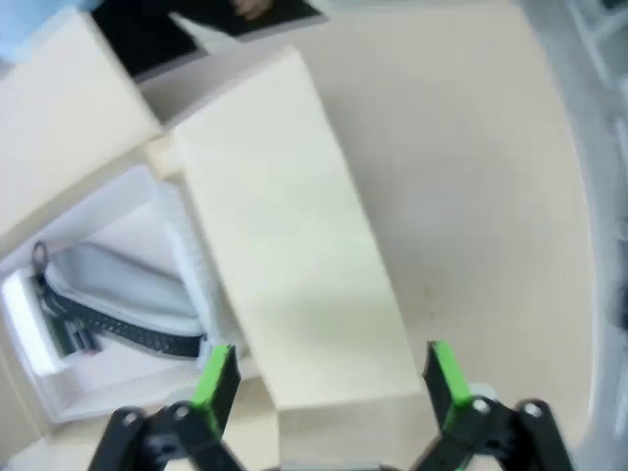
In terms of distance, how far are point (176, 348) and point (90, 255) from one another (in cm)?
17.8

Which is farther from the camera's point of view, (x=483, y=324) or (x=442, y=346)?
(x=483, y=324)

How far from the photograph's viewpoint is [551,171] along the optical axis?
1.083 feet

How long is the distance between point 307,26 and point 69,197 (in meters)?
0.313

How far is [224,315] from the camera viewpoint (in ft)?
1.019

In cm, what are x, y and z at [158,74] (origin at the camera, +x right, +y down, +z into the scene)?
(-19.2, -20.8, 37.2)

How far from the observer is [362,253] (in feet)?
0.726

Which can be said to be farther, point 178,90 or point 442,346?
point 178,90

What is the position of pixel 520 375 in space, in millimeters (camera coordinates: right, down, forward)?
(241, 155, 347)

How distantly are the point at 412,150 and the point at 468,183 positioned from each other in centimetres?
6.9

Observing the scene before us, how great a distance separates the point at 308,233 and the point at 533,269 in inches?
10.63

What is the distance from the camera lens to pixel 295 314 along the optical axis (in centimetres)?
24.7

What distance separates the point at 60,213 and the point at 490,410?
401mm

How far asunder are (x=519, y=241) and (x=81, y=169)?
43.7 centimetres

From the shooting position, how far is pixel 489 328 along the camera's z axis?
0.349 metres

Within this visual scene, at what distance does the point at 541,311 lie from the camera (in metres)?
0.340

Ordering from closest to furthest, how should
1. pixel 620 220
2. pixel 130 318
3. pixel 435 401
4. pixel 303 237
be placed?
pixel 435 401
pixel 303 237
pixel 130 318
pixel 620 220

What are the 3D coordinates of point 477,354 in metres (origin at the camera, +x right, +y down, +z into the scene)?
(0.180, 0.124, 0.352)

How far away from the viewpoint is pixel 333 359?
242 millimetres

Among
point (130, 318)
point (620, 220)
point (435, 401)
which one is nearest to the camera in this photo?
point (435, 401)

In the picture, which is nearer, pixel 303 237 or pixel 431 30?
pixel 303 237

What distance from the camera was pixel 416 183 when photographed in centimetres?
34.9

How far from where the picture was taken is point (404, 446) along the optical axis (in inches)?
14.56
